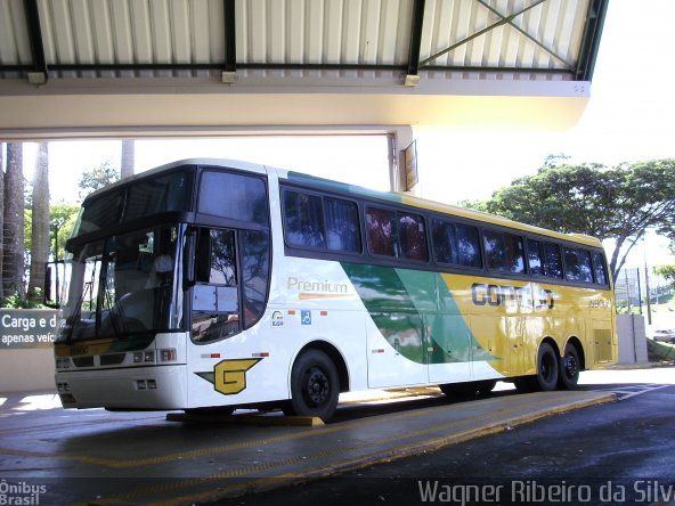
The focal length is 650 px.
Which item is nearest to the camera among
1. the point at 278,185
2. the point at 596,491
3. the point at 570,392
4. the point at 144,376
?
the point at 596,491

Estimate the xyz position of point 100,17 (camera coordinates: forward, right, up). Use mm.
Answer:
(13812, -5080, 5054)

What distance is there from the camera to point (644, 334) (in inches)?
1219

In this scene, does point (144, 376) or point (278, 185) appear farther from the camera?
point (278, 185)

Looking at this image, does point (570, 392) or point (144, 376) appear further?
point (570, 392)

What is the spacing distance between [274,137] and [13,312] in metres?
8.57

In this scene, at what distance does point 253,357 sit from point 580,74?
1201 cm

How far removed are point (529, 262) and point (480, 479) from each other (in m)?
9.02

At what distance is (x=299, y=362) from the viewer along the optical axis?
8.77 m

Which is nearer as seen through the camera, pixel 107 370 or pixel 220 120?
pixel 107 370

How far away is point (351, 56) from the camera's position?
15225 millimetres

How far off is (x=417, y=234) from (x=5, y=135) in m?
11.4

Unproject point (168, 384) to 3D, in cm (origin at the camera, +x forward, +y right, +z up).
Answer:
(727, -191, -149)

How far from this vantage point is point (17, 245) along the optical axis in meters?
21.3

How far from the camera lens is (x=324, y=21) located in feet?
48.3

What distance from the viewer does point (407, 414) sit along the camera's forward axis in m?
9.73

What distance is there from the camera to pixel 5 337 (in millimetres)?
17266

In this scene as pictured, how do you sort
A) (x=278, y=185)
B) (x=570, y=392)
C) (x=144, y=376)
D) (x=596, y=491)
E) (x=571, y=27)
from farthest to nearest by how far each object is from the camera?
1. (x=571, y=27)
2. (x=570, y=392)
3. (x=278, y=185)
4. (x=144, y=376)
5. (x=596, y=491)

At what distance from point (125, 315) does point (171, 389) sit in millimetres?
1154

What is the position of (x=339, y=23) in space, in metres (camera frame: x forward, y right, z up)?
(14.73, 0.04, 5.23)

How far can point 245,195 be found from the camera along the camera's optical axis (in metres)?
8.51

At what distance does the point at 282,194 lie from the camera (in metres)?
8.97

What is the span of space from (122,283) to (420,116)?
1085cm
